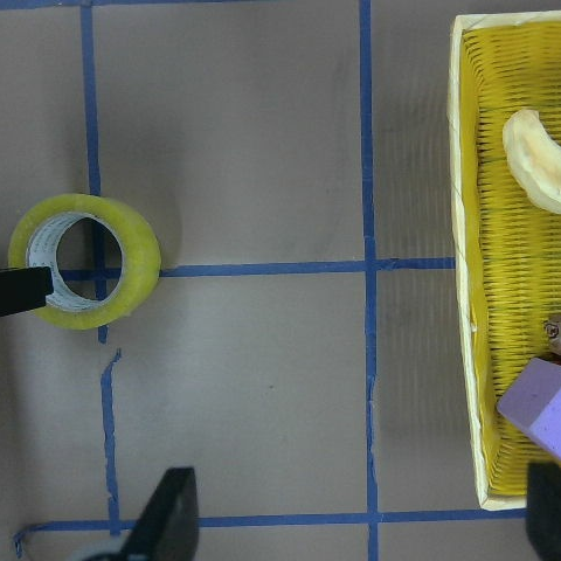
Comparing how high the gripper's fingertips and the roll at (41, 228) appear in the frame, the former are lower.
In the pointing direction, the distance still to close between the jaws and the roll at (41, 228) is 28.1 centimeters.
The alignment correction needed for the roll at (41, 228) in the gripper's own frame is 23.6 centimeters to the left and 7.2 centimeters up.
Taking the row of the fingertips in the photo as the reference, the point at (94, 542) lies below it.
